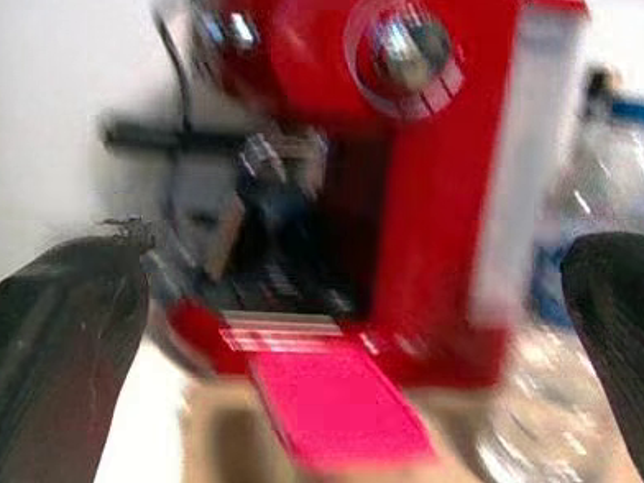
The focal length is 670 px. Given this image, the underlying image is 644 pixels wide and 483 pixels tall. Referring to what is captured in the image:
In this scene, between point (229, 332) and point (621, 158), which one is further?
point (229, 332)

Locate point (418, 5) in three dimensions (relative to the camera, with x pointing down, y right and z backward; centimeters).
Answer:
(-14.2, 5.8, -39.5)

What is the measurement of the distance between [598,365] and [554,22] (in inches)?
14.90

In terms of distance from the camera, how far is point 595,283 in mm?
94

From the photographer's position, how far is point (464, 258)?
44.8 cm

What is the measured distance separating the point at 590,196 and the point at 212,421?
242 mm

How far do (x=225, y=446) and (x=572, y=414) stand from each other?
0.600ft

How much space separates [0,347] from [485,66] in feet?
1.290

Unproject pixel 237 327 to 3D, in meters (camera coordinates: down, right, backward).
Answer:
(0.056, -0.056, -0.442)

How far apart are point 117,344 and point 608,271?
6.5 cm

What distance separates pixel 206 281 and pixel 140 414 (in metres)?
0.097

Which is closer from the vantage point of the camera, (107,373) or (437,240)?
(107,373)

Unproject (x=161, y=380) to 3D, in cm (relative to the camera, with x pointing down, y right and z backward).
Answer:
(9.1, -10.6, -44.4)

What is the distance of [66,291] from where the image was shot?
2.88 inches

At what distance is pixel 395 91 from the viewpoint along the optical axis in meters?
0.405

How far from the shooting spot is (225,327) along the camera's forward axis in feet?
1.450

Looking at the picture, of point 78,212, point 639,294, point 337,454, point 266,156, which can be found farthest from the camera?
point 78,212

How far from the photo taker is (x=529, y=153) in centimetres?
44.4

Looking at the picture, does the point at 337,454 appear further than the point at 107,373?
Yes

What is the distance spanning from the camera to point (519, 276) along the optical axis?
462 millimetres

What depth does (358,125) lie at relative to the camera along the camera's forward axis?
16.47 inches

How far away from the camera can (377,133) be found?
43.0 cm

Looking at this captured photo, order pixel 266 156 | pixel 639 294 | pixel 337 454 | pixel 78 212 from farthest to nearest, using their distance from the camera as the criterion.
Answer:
pixel 78 212
pixel 266 156
pixel 337 454
pixel 639 294
